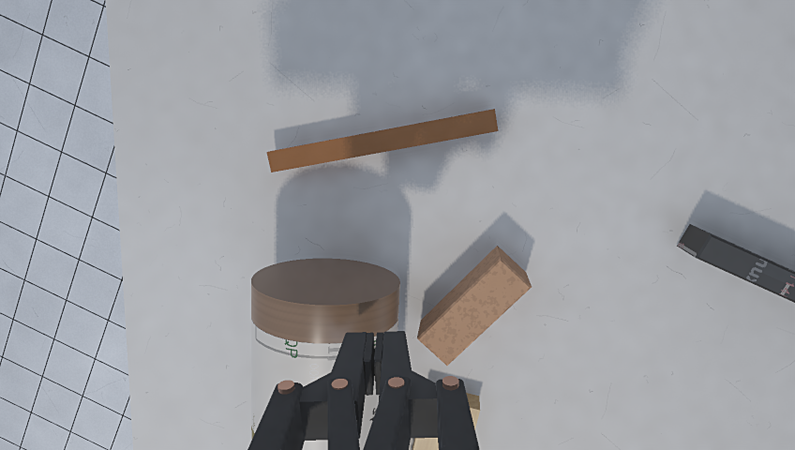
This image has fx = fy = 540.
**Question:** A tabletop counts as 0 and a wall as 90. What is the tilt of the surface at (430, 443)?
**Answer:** 0°

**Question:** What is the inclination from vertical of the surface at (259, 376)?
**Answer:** 46°

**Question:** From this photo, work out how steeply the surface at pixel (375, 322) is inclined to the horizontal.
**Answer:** 52°

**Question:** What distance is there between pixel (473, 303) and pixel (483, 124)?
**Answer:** 3 in

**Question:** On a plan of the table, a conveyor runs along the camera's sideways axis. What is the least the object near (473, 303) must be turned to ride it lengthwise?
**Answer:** 48°

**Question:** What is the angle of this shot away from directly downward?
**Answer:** 14°

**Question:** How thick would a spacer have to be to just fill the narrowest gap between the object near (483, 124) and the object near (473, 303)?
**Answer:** 2 in

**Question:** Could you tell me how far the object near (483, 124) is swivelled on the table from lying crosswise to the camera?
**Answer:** 11°

